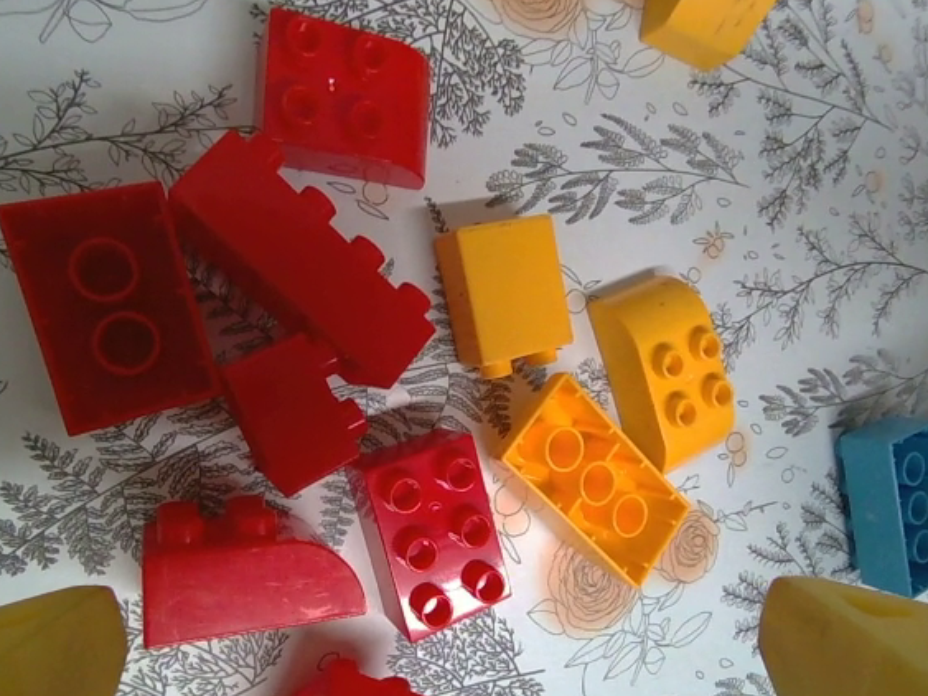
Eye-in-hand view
> Which way should I push the studded red lego @ <345, 93> to get it closer to the orange lego @ <567, 449>: right or left, from the camera's view? Answer in JSON.
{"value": "right"}
> To nest the orange lego @ <567, 449> onto the studded red lego @ <345, 93>, which horizontal direction must the orange lego @ <567, 449> move as the camera sees it: right or left? Answer in JSON.
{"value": "left"}
